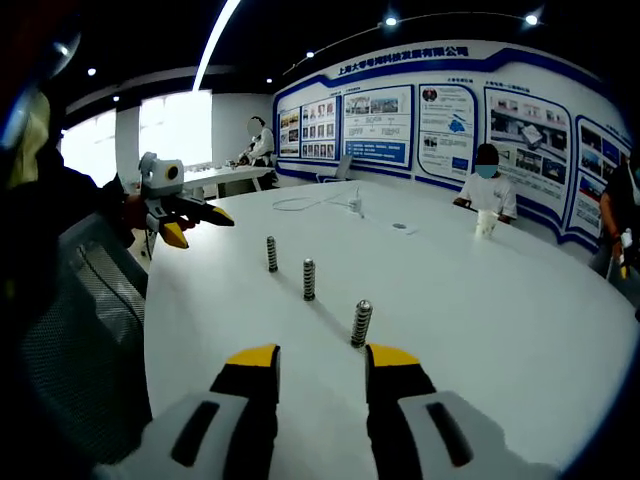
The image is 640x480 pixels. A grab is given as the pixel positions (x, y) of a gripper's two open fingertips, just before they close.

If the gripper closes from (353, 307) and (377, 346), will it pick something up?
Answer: Yes

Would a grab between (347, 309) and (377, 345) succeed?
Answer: Yes

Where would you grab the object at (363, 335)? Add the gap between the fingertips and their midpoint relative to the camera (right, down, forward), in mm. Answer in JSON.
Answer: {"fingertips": [[348, 312], [374, 341]], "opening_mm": 47, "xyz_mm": [37, 80, 200]}

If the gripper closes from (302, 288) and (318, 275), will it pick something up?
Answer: Yes

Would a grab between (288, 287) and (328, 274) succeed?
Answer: Yes

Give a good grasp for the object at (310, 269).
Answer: [[296, 278], [322, 283]]

